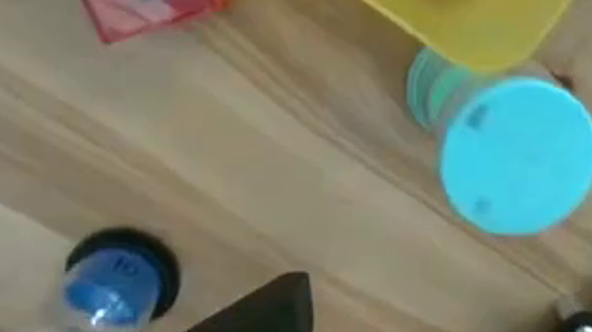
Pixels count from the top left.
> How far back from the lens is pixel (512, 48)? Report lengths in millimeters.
180 mm or so.
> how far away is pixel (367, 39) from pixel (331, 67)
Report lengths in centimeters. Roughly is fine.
About 2 cm apart.
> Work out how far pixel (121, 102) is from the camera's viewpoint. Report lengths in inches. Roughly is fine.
Pixel (121, 102) sits about 10 in away.
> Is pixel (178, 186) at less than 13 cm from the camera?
no
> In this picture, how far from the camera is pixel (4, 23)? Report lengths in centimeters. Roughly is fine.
It's 26 cm away.
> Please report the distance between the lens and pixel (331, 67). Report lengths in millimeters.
Roughly 252 mm from the viewpoint.
